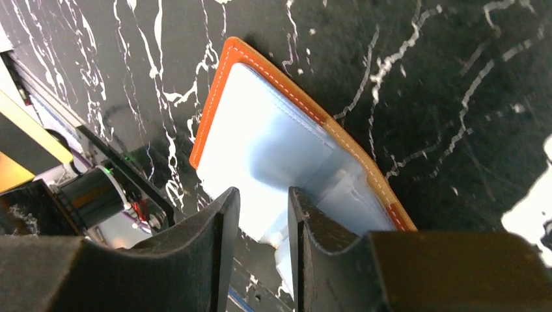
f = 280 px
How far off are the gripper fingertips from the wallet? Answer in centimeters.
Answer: About 2.7 cm.
